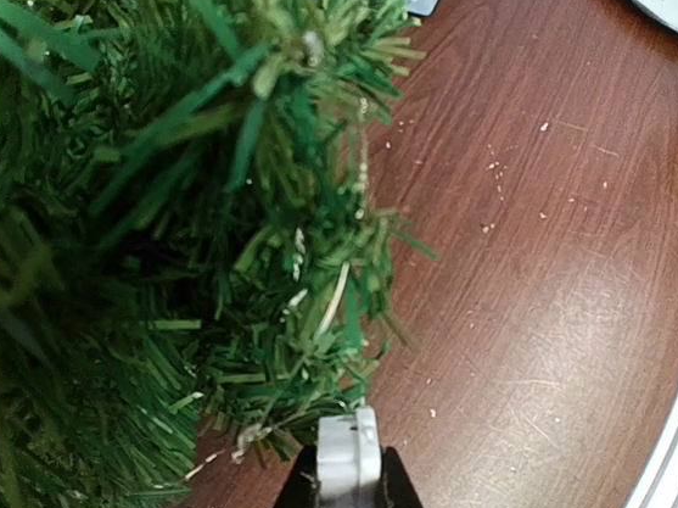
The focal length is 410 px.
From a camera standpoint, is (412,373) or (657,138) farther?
(657,138)

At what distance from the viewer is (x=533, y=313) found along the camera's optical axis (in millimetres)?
238

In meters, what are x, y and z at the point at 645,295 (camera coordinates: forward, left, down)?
(0.232, -0.215, 0.029)

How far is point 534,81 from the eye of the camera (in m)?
0.294

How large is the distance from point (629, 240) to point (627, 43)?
0.738ft

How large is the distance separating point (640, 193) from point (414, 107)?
0.190 meters

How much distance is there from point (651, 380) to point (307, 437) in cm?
24.5

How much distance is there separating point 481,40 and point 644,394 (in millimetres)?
308

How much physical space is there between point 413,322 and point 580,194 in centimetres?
15.5

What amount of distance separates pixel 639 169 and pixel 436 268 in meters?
0.193

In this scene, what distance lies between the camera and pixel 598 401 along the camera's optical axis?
0.707 feet

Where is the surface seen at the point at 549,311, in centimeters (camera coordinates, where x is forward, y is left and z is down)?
(23.7, -13.5, 3.7)

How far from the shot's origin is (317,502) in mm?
68

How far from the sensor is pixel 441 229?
261 mm

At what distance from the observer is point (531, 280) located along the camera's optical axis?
0.802 feet

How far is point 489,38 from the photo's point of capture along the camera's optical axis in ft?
1.022

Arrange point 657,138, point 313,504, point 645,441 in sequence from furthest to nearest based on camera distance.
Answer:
point 657,138
point 645,441
point 313,504

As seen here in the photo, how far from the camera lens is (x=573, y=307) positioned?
236mm

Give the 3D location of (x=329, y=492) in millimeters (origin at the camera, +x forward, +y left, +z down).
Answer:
(71, 2, 47)

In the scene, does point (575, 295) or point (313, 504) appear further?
point (575, 295)

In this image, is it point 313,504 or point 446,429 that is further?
point 446,429

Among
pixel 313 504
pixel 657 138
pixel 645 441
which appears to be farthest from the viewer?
pixel 657 138

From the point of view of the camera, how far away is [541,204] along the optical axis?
0.260 meters
